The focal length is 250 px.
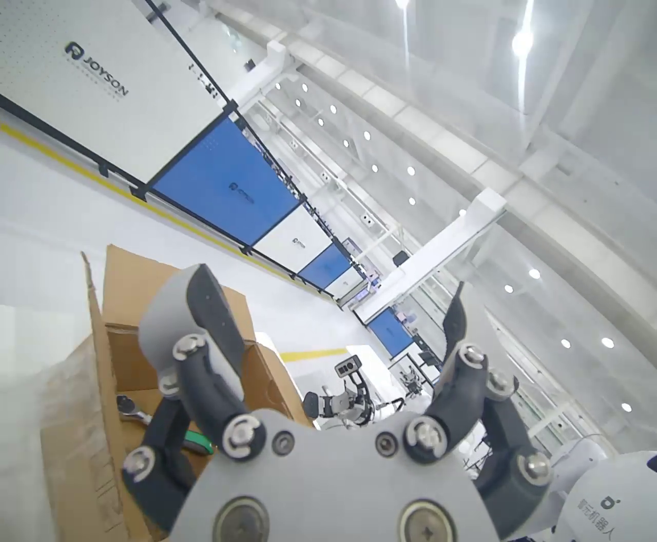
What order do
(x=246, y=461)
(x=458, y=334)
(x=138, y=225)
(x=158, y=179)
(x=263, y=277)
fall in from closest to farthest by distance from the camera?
(x=246, y=461)
(x=458, y=334)
(x=138, y=225)
(x=158, y=179)
(x=263, y=277)

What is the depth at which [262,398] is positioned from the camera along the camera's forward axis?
498mm

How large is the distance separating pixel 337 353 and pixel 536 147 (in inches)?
196.68

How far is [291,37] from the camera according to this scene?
20.885 feet

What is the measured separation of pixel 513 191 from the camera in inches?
181.26

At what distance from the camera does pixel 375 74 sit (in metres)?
5.67

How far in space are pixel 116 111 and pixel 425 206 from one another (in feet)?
21.95

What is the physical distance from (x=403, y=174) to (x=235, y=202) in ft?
17.00

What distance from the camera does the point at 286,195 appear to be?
10.208 feet

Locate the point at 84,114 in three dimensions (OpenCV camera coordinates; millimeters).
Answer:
(-1719, -1076, 1526)

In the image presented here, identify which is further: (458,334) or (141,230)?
(141,230)

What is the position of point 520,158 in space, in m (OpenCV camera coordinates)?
(3.496, -2.128, 4.448)

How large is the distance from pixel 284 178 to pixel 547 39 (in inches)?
162.61

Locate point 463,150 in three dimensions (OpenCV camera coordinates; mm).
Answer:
(2682, -2520, 5010)

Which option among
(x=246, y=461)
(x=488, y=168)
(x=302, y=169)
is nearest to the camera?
(x=246, y=461)

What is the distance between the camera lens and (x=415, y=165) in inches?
237.64

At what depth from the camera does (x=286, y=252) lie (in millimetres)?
3912

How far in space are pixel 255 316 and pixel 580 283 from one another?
6.08 meters

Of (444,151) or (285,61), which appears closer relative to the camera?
(444,151)

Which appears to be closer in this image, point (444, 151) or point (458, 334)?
point (458, 334)

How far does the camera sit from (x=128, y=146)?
180.7 cm

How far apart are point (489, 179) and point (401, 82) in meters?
2.92

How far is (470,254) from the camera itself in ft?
22.06
